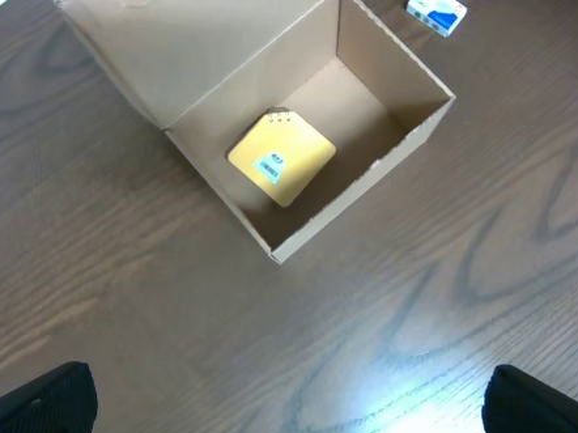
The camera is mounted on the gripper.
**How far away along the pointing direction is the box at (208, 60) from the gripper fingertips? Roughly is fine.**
Estimated 31 cm.

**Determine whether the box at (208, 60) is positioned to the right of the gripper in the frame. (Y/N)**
N

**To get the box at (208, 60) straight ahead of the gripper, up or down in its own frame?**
Move the gripper up.

